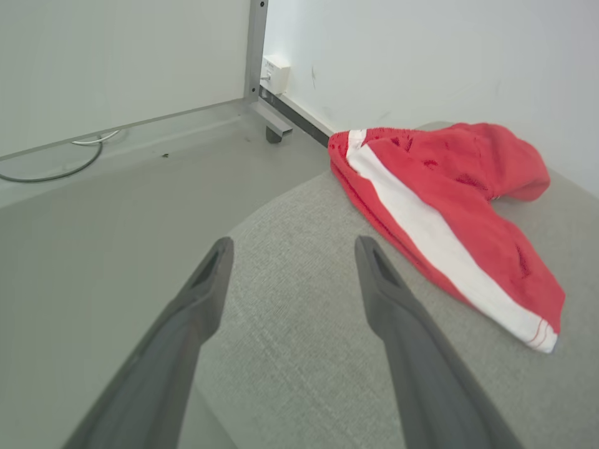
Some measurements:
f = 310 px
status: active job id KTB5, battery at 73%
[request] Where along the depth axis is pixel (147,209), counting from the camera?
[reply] Its depth is about 25.4 in.
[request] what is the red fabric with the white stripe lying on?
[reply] it's lying on a grey, speckled surface.
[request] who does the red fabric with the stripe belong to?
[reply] can't tell from the photo
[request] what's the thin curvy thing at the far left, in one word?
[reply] cable
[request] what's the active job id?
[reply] the active job id is KTB5.
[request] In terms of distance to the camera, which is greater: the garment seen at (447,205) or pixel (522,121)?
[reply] Pixel (522,121).
